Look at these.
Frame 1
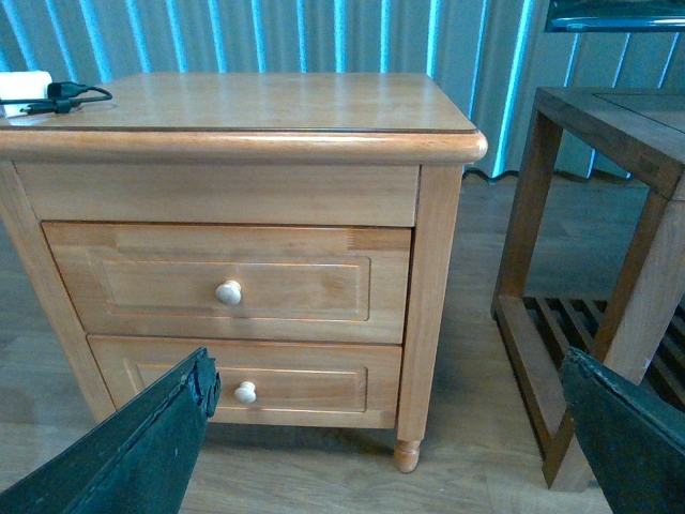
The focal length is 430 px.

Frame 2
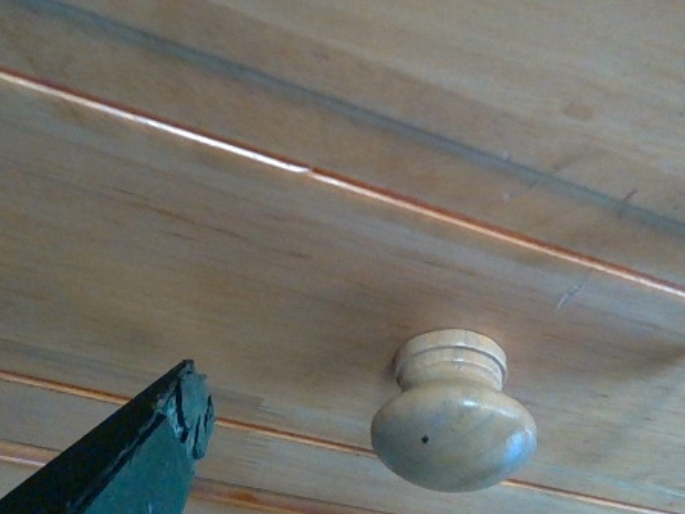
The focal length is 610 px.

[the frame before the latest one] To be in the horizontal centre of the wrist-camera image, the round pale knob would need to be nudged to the right.
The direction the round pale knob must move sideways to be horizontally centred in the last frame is left.
